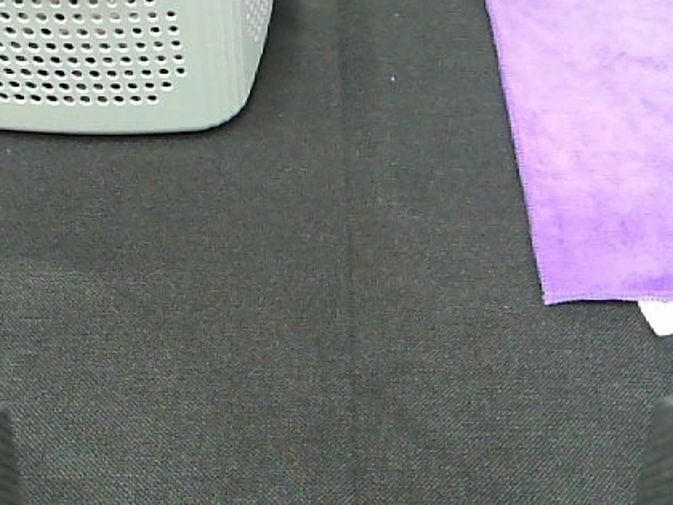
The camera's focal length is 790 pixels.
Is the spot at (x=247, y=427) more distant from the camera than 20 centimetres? Yes
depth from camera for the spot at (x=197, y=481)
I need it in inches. 11.7 inches
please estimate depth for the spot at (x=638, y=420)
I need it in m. 0.318 metres
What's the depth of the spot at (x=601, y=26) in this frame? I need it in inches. 18.8 inches
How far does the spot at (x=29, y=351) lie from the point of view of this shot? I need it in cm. 33.0 centimetres
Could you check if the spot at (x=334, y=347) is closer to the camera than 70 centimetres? Yes
